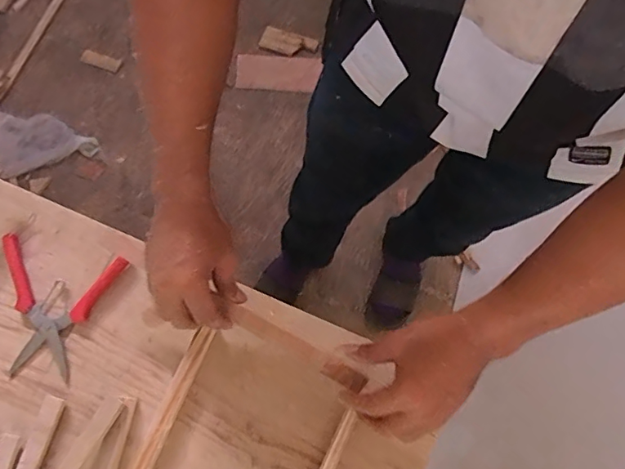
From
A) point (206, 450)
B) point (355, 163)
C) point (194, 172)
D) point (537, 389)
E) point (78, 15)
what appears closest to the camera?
point (194, 172)

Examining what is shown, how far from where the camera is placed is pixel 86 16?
1.765m

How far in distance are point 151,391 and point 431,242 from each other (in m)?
0.994

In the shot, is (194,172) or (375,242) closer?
(194,172)

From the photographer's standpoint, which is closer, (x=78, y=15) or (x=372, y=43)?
(x=372, y=43)

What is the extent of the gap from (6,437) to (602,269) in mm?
616

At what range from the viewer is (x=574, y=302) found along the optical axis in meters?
0.407

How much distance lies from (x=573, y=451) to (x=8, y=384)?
1084 millimetres

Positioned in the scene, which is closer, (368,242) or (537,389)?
(537,389)

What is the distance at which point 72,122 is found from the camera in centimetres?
159.1

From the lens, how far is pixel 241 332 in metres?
0.597

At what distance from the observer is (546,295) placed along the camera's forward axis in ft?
1.378

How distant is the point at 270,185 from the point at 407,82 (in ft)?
3.173

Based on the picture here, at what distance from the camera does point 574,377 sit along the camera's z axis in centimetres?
116.4

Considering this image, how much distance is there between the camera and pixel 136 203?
1.539 meters

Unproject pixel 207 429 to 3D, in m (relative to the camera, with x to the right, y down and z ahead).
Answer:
(-0.118, 0.217, 0.564)

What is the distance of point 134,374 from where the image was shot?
58.2cm

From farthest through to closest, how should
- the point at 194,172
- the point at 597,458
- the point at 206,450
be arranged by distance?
1. the point at 597,458
2. the point at 206,450
3. the point at 194,172

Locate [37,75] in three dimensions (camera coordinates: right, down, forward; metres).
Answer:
(-0.902, -0.522, 1.661)

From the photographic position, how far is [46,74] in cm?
166.4

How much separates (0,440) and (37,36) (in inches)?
62.81

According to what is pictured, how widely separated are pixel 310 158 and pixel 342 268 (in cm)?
55.5

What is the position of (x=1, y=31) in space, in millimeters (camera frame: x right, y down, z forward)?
(-1045, -682, 1696)
